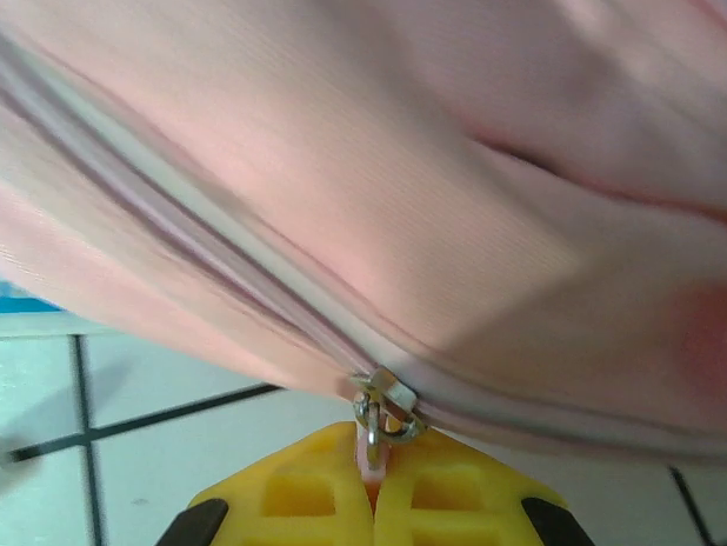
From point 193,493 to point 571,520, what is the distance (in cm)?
13.1

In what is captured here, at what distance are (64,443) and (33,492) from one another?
0.02 m

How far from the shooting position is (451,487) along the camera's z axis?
7.0 cm

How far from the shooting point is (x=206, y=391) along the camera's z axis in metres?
0.16

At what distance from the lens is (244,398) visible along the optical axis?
0.16 m

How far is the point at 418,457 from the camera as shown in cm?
7.4

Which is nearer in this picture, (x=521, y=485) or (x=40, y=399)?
(x=521, y=485)

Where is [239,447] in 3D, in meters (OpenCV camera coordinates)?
(-0.042, 0.060, 0.157)

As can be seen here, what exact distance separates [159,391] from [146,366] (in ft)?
0.03

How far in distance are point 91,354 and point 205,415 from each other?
46 mm

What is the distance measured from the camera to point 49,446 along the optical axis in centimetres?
15.0

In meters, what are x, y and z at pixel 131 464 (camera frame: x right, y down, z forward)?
(-0.077, 0.063, 0.151)

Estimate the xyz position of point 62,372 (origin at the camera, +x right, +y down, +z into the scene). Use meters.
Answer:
(-0.104, 0.034, 0.158)

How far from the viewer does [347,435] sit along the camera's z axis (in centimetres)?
8.3

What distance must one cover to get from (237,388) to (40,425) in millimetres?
64

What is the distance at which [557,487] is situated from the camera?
166mm

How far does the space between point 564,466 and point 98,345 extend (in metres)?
0.17

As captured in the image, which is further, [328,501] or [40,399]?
[40,399]

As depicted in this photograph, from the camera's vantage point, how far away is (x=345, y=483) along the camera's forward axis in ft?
0.22

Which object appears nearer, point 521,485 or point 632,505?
point 521,485

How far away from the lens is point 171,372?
16.3 cm
